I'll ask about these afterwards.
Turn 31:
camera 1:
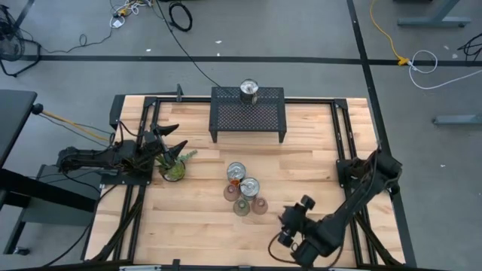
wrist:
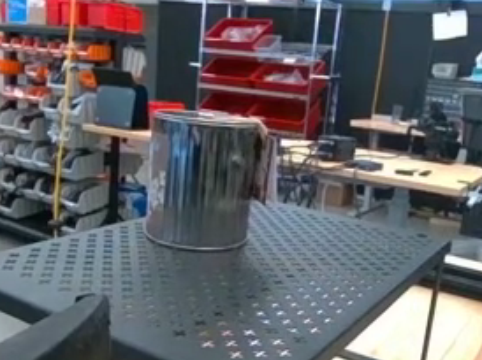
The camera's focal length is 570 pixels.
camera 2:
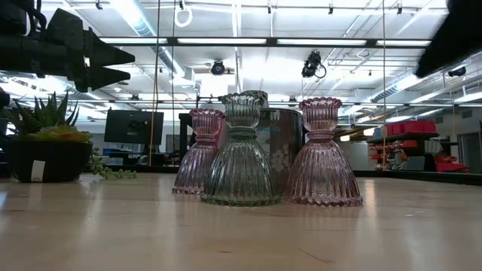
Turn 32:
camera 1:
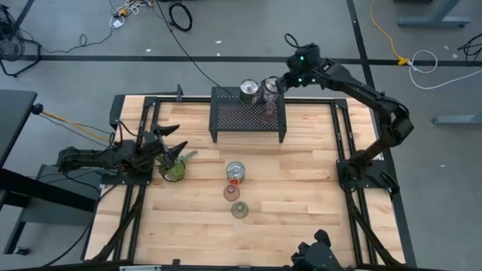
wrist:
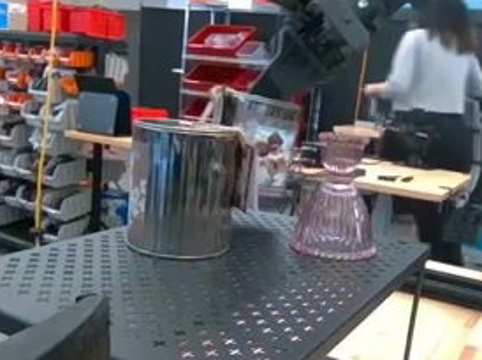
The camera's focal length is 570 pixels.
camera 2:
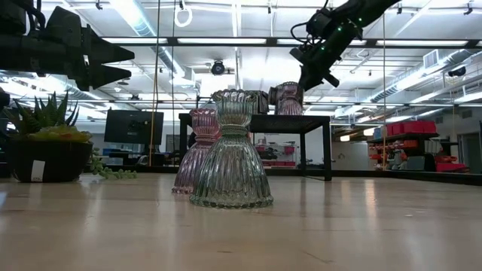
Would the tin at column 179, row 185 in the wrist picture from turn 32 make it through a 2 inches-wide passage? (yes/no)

no

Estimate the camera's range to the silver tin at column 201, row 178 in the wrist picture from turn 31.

Its depth is about 15 inches.

